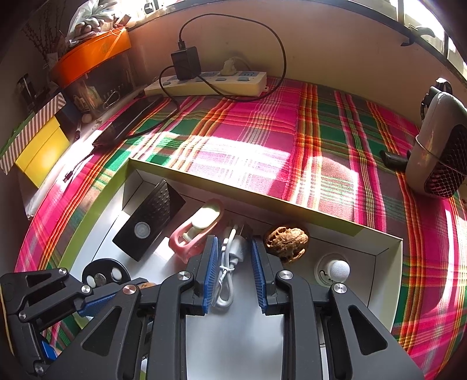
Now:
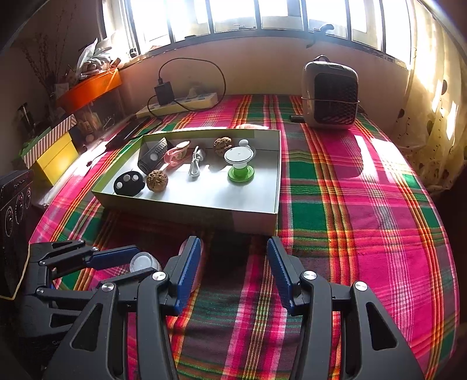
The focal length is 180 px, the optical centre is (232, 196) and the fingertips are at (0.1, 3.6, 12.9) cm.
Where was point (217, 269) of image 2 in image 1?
out of view
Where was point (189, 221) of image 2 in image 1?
out of view
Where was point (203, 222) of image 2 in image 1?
out of view
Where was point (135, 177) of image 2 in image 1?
[116, 273]
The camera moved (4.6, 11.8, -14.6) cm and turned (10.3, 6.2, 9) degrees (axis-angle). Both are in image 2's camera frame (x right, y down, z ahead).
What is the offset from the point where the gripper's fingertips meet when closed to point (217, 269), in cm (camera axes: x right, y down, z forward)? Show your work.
Match in image 1: out of view, so can't triangulate
Depth by eye ≈ 14.9 cm
Right of the camera ≈ -1.2 cm
Down from the camera ≈ 6.5 cm
From the fingertips = (right, down, depth) - fingertips = (-1.2, 6.5, 14.9) - (0.1, 3.6, 12.9) = (-1.3, 2.9, 2.0) cm
Between the fingers? no
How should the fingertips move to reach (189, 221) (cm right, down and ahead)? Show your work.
Match in image 1: out of view, so can't triangulate
Depth by eye ≈ 17.6 cm
Right of the camera = (x - centre x) * depth / focal length = (189 - 232) * 17.6 / 180 = -4.2 cm
Down from the camera = (y - centre y) * depth / focal length = (221 - 196) * 17.6 / 180 = 2.4 cm
From the fingertips = (right, down, depth) - fingertips = (-4.2, 2.4, 17.6) - (0.1, 3.6, 12.9) = (-4.3, -1.2, 4.7) cm
Between the fingers? no
